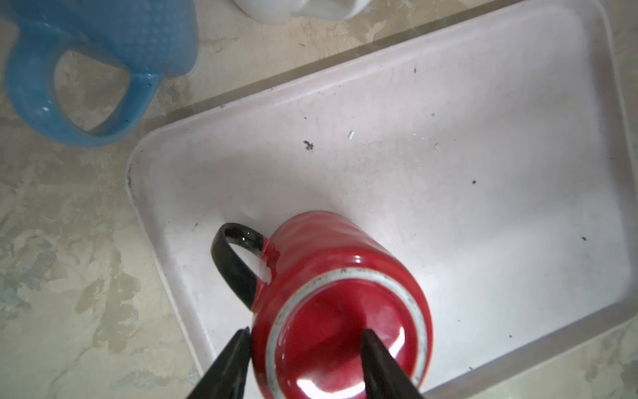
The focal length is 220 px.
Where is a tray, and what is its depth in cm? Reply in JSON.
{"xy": [479, 171], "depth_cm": 17.1}
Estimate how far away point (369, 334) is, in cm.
8.4
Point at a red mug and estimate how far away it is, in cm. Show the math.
Pixel: (337, 288)
Opposite edges: (253, 316), (422, 292)
Size in the image = sqrt((422 - 253)^2 + (316 - 292)^2) = 171 px
Real size: about 7.1 cm
Depth = focal length * real size / size in the image = 220 * 7.1 / 171 = 9.1 cm
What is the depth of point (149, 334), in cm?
17.1
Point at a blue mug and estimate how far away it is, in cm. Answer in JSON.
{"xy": [138, 35], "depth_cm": 9.5}
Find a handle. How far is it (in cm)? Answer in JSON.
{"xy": [233, 262], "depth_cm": 10.9}
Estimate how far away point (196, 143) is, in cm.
15.1
